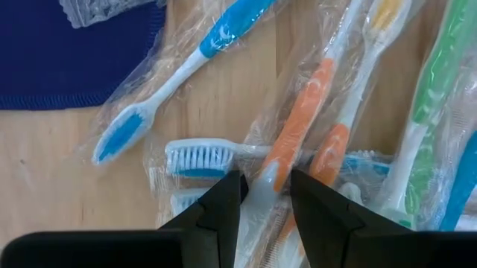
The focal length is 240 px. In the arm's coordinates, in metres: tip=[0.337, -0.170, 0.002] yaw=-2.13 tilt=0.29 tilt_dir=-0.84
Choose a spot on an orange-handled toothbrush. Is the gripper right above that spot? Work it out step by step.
Orange-handled toothbrush: pixel (298, 126)
Where the gripper would land: (262, 178)
Error right in the picture: about 0.015 m
Error up in the picture: about 0.023 m
Picture right, in the arm's axes = (cos(yaw), sin(yaw)) = (cos(-2.13), sin(-2.13)) = (-0.531, -0.848)
Picture up, in the arm's axes = (-sin(yaw), cos(yaw)) = (0.848, -0.531)
Move = error right * picture right + error up * picture up = 0.015 * (-0.531, -0.848) + 0.023 * (0.848, -0.531) = (0.012, -0.025) m
Target = tip + move = (0.337, -0.170) + (0.012, -0.025) = (0.349, -0.195) m
Length of the move = sqrt(0.012^2 + (-0.025)^2) = 0.028 m
Lined up (within 0.02 m)? 0.028 >= 0.02, so no
